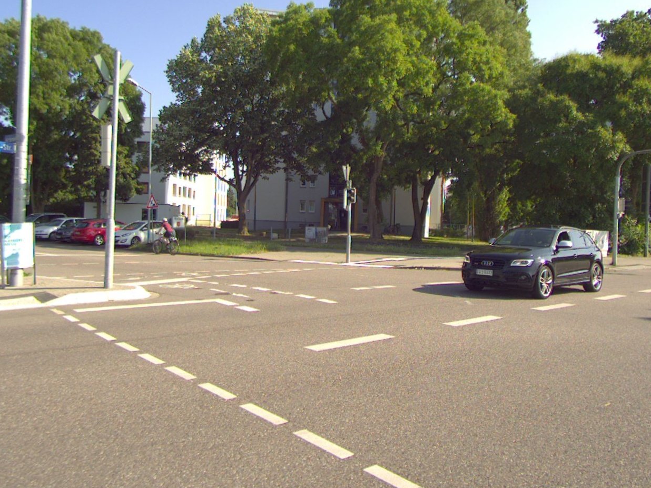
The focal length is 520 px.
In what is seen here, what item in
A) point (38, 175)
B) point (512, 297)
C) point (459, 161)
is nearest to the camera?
point (512, 297)

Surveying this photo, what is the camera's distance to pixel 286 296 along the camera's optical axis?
34.4 ft

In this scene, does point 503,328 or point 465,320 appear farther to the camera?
point 465,320

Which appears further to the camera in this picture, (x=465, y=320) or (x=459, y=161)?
(x=459, y=161)

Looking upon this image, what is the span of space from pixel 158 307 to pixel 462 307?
560 cm

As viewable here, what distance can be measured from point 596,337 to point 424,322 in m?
2.32

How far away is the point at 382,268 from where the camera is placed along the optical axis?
18.6 metres

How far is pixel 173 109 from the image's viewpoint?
3895 cm

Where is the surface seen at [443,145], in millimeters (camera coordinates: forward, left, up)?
(34222, -7558, 6199)

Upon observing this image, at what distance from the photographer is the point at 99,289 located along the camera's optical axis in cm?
936

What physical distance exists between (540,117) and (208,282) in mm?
24121

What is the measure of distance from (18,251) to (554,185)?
1165 inches

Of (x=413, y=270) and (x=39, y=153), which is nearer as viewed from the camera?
(x=413, y=270)

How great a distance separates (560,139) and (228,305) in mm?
24330

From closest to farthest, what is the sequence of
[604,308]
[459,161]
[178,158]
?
1. [604,308]
2. [459,161]
3. [178,158]

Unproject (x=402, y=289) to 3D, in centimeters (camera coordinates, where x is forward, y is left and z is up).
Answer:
(1255, -179, -102)

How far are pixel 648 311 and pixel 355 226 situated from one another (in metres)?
46.6

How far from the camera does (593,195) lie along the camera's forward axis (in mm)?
32831

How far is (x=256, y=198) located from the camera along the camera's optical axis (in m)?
55.7

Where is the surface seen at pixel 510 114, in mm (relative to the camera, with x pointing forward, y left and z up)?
(28510, -9821, 6695)

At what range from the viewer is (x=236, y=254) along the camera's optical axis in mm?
23949

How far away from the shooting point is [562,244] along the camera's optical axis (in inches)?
528

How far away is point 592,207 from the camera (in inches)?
1283
